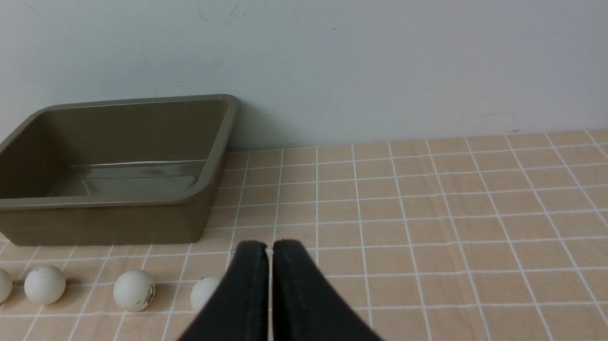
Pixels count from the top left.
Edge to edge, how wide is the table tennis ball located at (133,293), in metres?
0.039 metres
